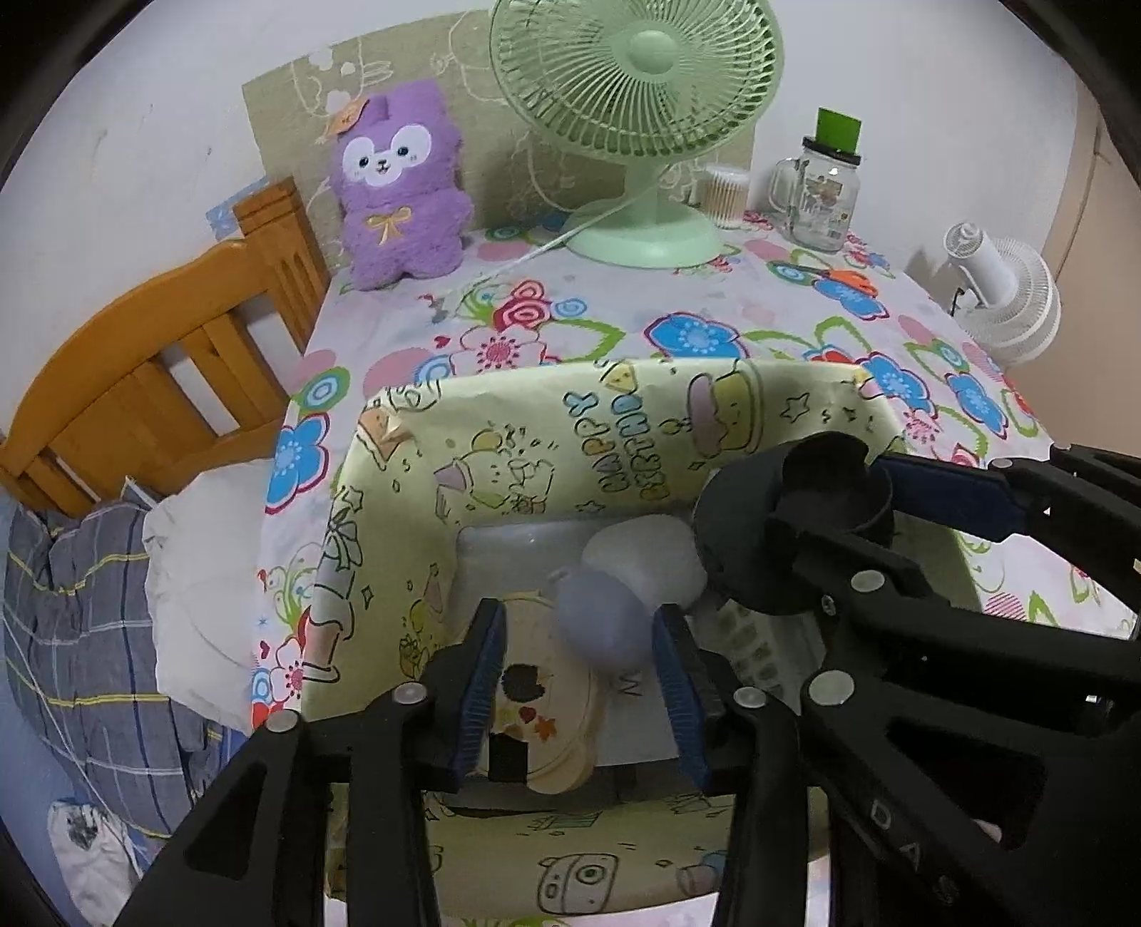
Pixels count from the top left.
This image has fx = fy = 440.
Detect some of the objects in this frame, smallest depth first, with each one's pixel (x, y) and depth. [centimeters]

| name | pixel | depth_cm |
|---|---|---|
| beige wooden board | [547, 699] | 14.2 |
| white ball | [655, 556] | 14.9 |
| purple plush toy | [393, 170] | 29.0 |
| glass mason jar | [816, 190] | 34.9 |
| cotton swab container | [723, 189] | 39.2 |

